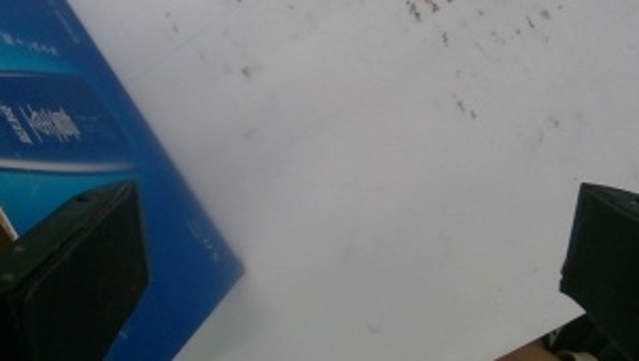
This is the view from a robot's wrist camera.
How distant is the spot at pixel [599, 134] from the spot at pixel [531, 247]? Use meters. I'd say 0.084 m.
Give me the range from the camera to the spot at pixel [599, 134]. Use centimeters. Roughly 29.8 cm from the viewpoint.
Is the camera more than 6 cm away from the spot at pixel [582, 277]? yes
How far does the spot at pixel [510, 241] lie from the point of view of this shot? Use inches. Approximately 12.3 in.
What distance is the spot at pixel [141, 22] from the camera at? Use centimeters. Its depth is about 31.3 cm.
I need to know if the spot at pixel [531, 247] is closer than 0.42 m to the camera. yes
